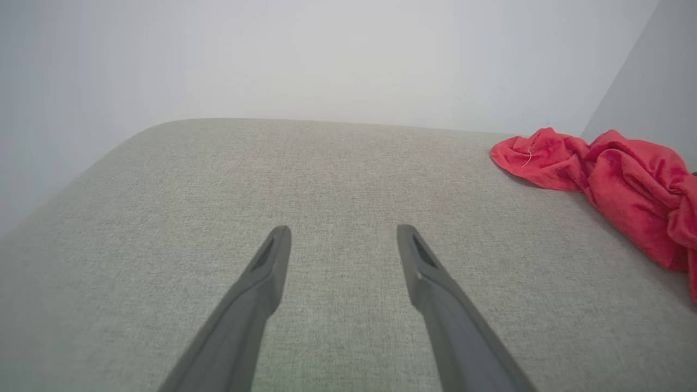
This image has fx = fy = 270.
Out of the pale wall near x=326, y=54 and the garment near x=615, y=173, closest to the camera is the garment.
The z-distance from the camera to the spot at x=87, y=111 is 57.6 centimeters.
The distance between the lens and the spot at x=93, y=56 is 51.1 centimeters.
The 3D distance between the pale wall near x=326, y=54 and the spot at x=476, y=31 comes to 30.5 centimeters.
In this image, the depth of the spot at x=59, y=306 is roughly 17.6 centimeters.
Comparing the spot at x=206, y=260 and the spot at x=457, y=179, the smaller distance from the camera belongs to the spot at x=206, y=260.
